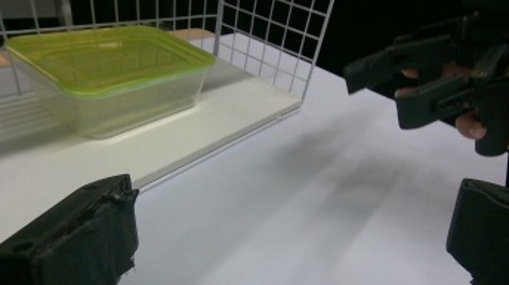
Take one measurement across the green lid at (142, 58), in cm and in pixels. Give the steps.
Physical span ≈ 14.7 cm
Edges: (33, 67), (209, 53)
Span in the image = sqrt((209 - 33)^2 + (67 - 53)^2) = 177 px
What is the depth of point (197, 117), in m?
0.324
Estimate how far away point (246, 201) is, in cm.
26.4
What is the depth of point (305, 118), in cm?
40.4
